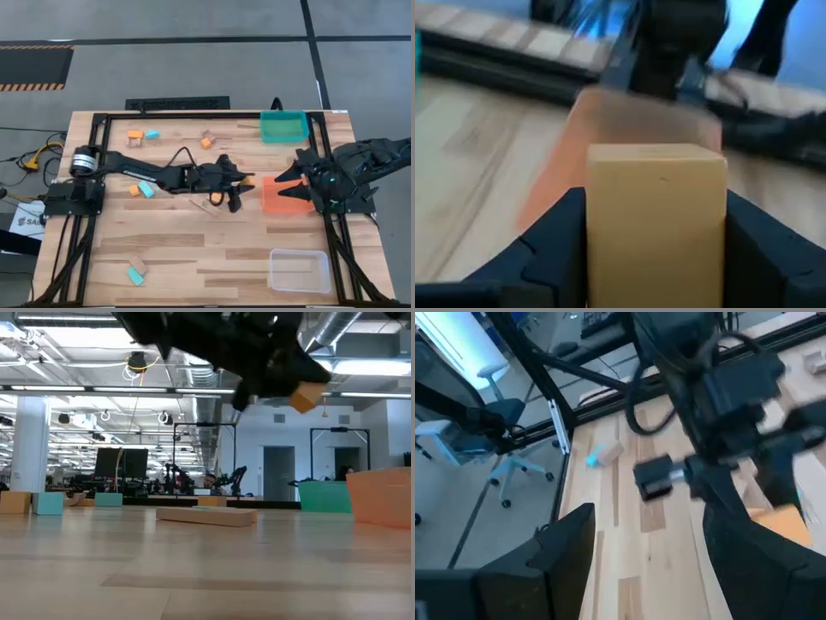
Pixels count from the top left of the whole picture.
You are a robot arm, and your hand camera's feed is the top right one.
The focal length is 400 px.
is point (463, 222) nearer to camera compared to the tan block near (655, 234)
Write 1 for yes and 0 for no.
0
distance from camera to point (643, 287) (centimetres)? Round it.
8 cm.
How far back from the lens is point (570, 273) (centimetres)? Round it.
7 cm.
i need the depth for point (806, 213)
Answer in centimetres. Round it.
39 cm.
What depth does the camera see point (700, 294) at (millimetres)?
85 mm.
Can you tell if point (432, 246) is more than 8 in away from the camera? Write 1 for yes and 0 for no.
1
